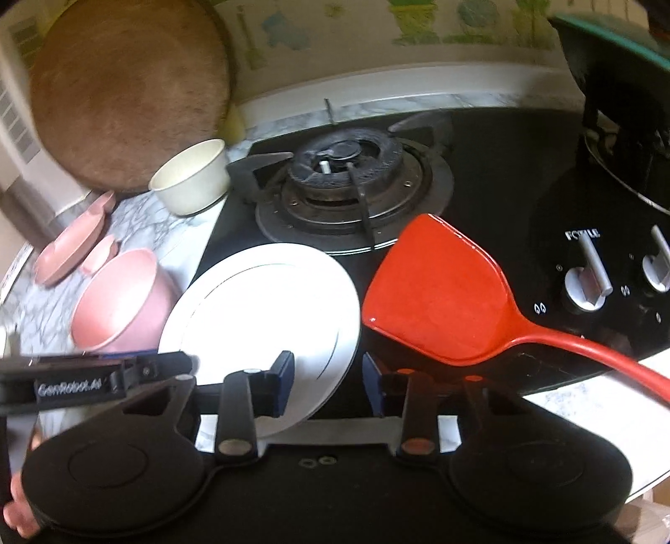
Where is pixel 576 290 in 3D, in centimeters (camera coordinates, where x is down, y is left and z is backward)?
(0.4, -16.3, -15.8)

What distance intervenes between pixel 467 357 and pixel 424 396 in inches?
3.76

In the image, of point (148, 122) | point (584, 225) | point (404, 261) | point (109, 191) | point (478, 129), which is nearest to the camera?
point (404, 261)

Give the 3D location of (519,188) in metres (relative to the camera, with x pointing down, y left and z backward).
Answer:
(-0.093, -0.185, -0.251)

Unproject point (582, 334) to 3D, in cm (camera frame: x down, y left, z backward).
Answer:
(3.4, -16.9, -15.4)

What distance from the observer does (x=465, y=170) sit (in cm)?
28.4

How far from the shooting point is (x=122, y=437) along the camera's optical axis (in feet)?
0.17

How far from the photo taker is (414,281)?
17.6cm

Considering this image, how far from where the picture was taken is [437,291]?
0.18 metres

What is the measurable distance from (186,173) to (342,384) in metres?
0.37

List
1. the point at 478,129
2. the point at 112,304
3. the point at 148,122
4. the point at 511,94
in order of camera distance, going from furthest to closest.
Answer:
1. the point at 511,94
2. the point at 148,122
3. the point at 478,129
4. the point at 112,304

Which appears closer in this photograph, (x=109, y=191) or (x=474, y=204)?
(x=474, y=204)

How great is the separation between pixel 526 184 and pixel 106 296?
437mm

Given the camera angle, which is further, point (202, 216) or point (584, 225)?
point (202, 216)

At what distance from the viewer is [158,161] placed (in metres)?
0.43

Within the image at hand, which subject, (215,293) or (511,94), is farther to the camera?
(511,94)

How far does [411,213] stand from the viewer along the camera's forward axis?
253 millimetres

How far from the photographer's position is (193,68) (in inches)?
12.50

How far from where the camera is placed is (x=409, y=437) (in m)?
0.06

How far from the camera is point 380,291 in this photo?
172mm

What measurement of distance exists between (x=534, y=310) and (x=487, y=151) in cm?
21.4

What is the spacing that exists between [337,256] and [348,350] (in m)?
0.09

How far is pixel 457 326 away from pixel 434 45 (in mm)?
472
